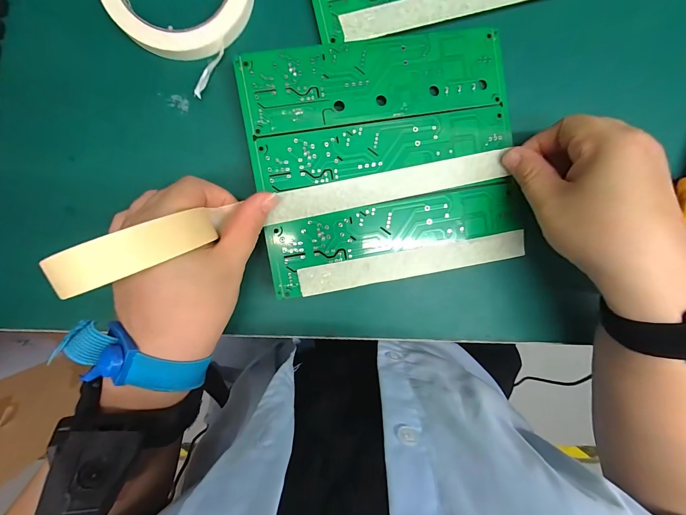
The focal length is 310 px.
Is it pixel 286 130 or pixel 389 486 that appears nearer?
pixel 389 486

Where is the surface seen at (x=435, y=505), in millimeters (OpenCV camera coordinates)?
(40, 107, 135)

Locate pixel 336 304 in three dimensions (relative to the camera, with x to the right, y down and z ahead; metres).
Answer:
(-0.005, 0.037, 0.246)

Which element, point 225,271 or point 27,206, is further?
point 27,206

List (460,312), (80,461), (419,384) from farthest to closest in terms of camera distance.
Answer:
(460,312) → (419,384) → (80,461)

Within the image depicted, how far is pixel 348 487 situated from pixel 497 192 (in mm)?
216

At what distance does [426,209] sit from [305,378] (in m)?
0.154

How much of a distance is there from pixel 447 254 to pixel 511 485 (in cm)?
14.2

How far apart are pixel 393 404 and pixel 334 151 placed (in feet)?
0.568

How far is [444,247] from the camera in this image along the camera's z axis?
23.7cm

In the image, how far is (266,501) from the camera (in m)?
0.130

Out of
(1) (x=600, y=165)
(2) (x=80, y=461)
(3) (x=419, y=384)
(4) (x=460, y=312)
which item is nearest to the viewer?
(2) (x=80, y=461)

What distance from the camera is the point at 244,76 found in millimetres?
215

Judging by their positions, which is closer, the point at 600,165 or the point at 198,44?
the point at 600,165

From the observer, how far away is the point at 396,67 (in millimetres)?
226

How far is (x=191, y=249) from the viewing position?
6.54 inches

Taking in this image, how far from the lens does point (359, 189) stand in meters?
0.222

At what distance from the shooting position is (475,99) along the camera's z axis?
0.767 ft

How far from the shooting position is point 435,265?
9.30 inches

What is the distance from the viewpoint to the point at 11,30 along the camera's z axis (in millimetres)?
219

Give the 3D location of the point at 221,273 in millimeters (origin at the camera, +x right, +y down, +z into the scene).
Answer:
(-72, 10, 184)

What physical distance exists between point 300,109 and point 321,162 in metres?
0.039

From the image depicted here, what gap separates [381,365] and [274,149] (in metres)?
0.175
